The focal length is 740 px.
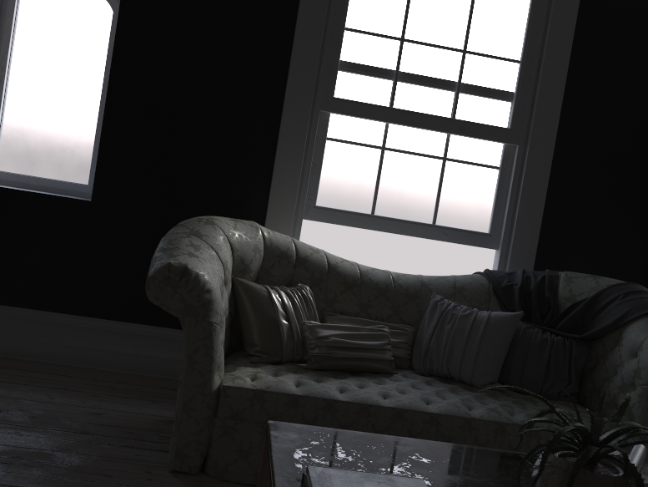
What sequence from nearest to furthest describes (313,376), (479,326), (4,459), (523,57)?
(4,459) < (313,376) < (479,326) < (523,57)

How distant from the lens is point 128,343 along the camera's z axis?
16.0 feet

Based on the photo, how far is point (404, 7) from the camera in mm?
4863

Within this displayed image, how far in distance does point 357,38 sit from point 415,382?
2304mm

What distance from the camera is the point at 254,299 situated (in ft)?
12.7

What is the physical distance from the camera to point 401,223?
16.3 ft

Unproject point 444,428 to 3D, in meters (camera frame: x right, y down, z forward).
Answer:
(0.56, 0.86, 3.43)

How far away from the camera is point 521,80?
495cm

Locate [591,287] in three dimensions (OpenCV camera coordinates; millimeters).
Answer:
(1543, 255, 4253)

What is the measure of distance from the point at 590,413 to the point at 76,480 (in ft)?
7.00

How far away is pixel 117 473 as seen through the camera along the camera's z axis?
10.6 ft

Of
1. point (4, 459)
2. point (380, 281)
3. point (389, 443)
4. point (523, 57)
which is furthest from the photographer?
point (523, 57)

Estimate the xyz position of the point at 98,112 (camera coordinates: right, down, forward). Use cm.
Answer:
(-154, -90, 507)

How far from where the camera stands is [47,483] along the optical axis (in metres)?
3.01

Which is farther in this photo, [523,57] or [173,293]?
[523,57]

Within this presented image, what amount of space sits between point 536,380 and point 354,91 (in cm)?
216

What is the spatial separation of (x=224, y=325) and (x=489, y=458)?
5.16 ft

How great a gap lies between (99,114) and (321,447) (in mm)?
3559

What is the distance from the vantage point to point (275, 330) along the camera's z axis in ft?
12.5

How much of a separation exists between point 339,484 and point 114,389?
2.97m

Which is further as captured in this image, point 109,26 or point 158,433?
point 109,26

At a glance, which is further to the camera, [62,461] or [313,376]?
[313,376]

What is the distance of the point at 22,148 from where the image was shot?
507cm
